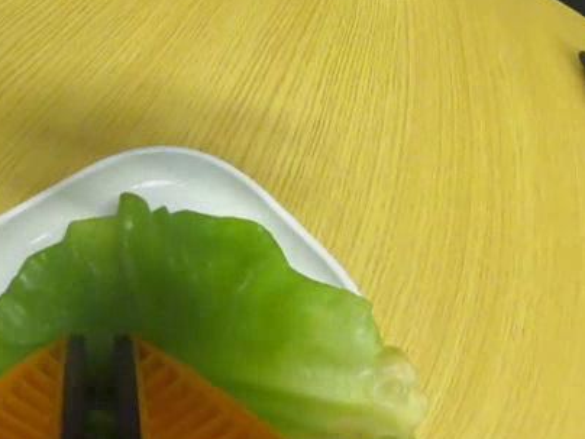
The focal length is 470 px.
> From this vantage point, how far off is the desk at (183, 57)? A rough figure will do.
231 millimetres
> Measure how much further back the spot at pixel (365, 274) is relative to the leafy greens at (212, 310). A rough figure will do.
43 millimetres
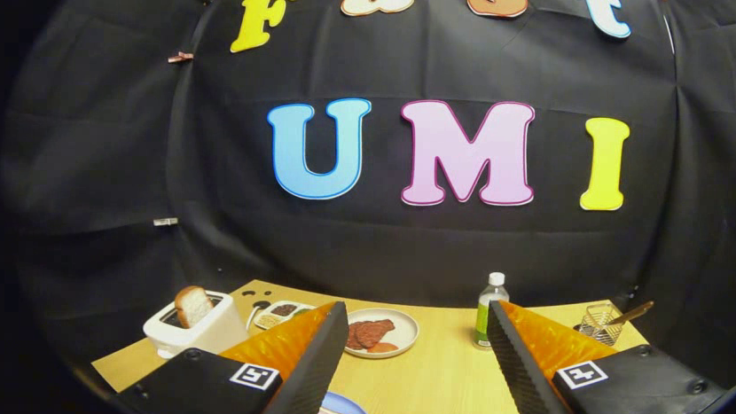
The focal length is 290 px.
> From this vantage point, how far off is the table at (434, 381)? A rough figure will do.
449 millimetres
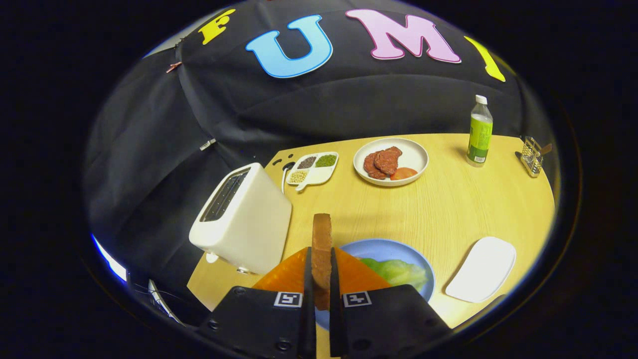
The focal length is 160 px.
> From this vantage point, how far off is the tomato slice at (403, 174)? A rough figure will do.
353 millimetres
